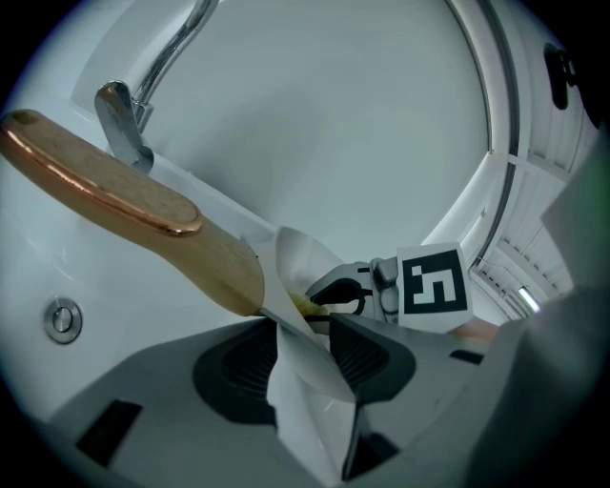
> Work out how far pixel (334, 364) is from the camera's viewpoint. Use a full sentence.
Along the camera's viewing axis, pixel (334, 364) is 8.5 cm out.
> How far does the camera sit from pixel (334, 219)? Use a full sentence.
Along the camera's viewing axis, pixel (334, 219) is 49.8 cm out.
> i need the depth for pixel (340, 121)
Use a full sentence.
Seen from the camera, pixel (340, 121) lies at a depth of 32.0 cm.
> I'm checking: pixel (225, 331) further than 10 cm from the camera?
no
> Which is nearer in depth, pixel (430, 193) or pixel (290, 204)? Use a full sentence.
For pixel (430, 193) versus pixel (290, 204), closer to the camera is pixel (290, 204).
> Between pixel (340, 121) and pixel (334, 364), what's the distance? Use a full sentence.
The vector from pixel (340, 121) to pixel (334, 364) has a length of 49.3 cm.
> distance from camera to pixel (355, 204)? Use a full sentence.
Judging by eye, pixel (355, 204) is 49.3 cm from the camera.
